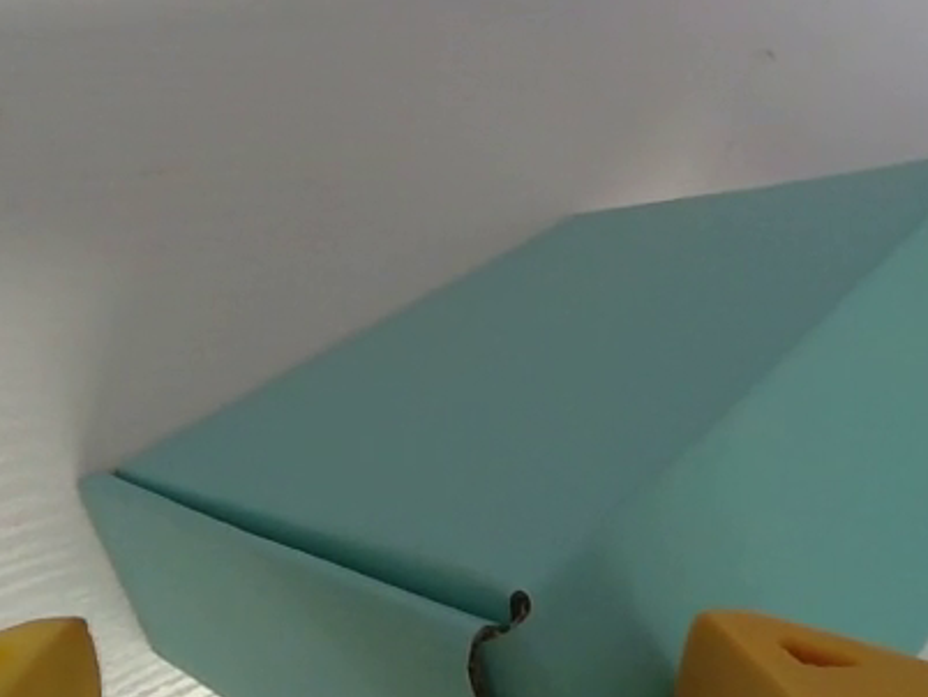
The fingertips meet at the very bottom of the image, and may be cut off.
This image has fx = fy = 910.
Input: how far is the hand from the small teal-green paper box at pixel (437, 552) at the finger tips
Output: I'd put it at 1.3 cm.
